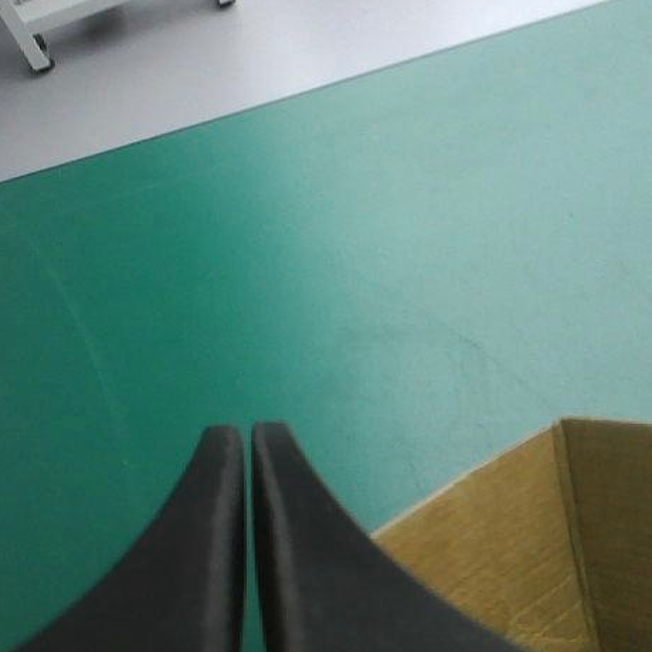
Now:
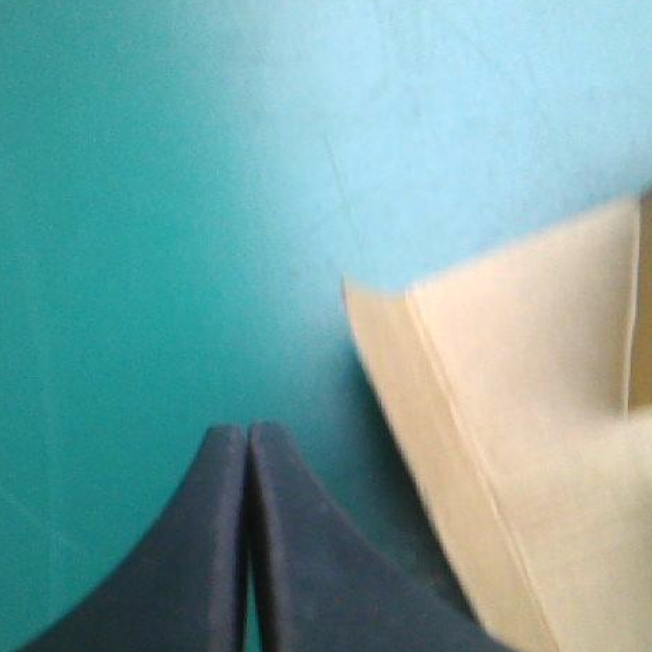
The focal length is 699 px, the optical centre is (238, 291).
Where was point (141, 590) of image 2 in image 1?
on the gripper
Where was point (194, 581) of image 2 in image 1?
on the gripper
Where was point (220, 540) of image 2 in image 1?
on the gripper
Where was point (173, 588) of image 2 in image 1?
on the gripper
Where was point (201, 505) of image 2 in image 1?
on the gripper
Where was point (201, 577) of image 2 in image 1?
on the gripper
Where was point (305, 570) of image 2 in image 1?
on the gripper
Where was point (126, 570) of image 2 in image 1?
on the gripper
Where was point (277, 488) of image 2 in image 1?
on the gripper
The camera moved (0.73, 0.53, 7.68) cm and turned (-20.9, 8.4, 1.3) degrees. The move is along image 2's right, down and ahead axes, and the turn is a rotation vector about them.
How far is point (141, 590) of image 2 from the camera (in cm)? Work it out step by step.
Match in image 1: it moves with the camera, so can't triangulate
Depth ≈ 7.1 cm
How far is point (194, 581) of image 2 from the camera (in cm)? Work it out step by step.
Match in image 1: it moves with the camera, so can't triangulate
Depth ≈ 7.2 cm
